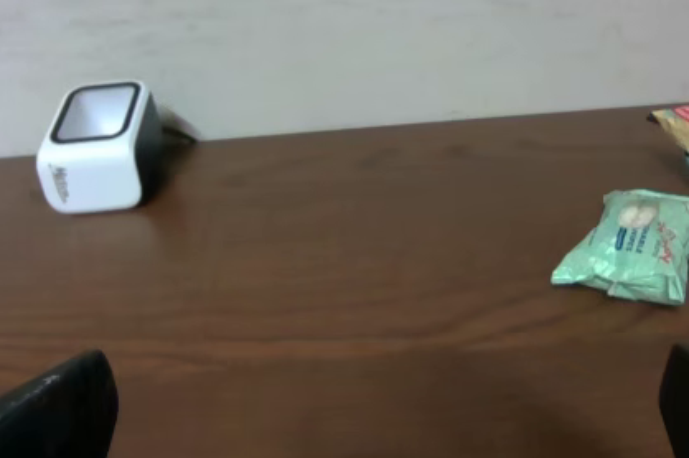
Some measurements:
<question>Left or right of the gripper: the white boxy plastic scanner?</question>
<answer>That's left.</answer>
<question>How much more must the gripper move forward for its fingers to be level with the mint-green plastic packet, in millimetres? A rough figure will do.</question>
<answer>About 232 millimetres along the axis.</answer>
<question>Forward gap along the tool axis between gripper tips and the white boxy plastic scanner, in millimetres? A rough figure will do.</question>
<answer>367 millimetres ahead.</answer>
